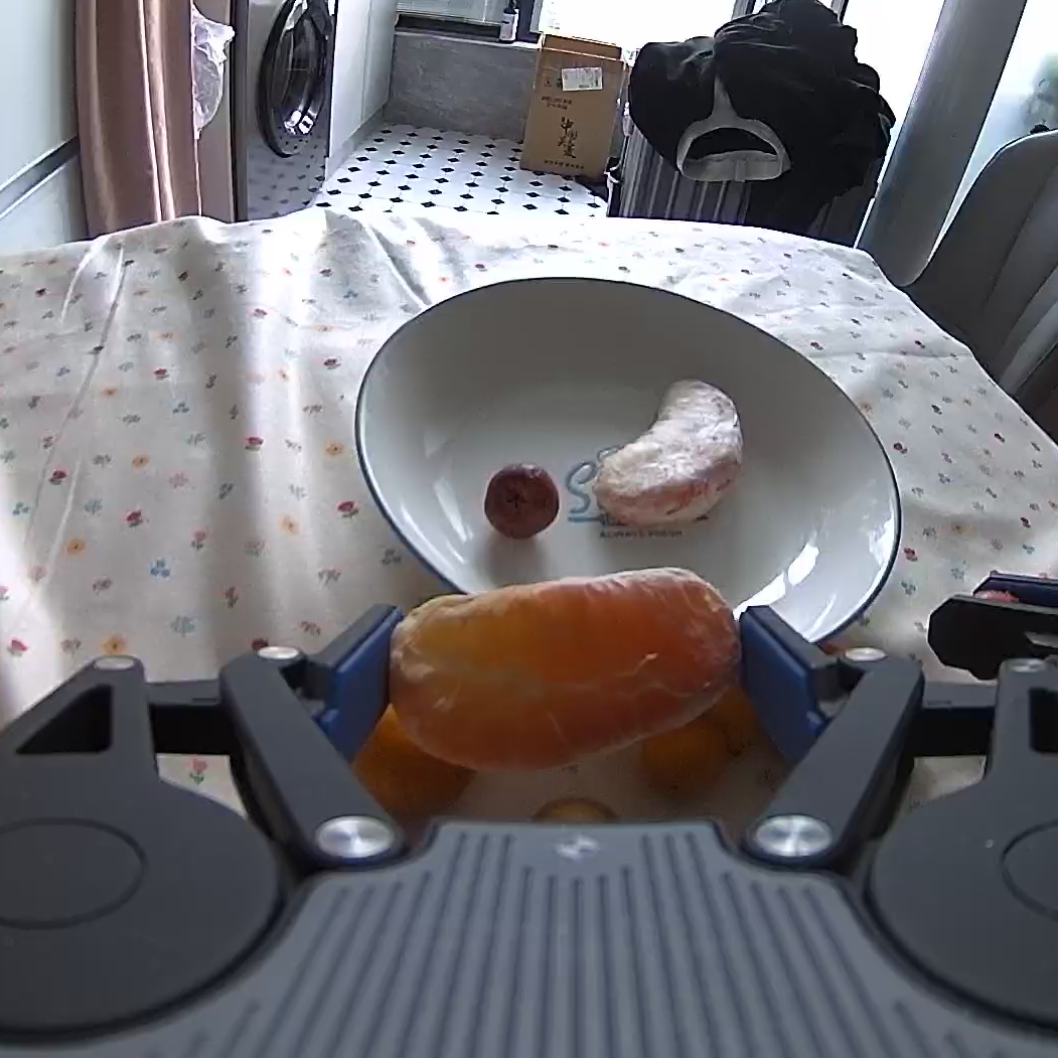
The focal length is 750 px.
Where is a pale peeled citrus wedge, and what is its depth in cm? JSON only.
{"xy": [670, 454], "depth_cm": 29.0}
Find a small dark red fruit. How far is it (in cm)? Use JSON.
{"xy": [521, 501], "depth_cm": 25.8}
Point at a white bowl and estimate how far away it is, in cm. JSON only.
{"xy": [404, 373], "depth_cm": 28.4}
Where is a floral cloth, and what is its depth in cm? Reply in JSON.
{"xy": [82, 424], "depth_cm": 27.0}
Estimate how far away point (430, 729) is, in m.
0.118
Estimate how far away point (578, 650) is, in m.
0.122
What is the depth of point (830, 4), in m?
1.632
